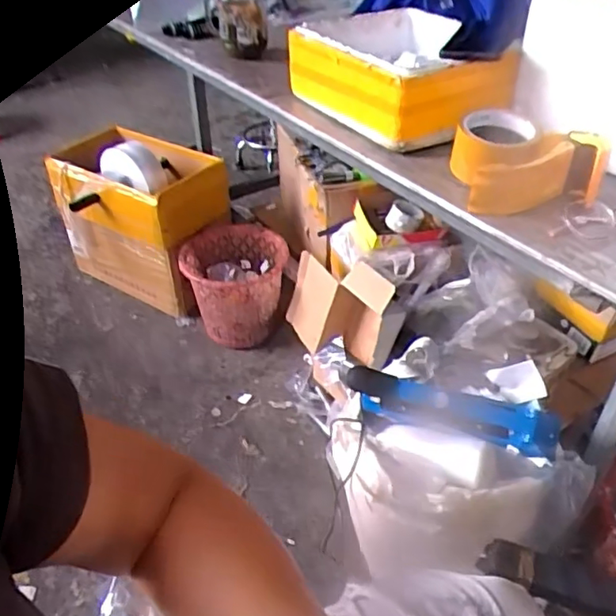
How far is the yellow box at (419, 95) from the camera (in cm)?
84.7
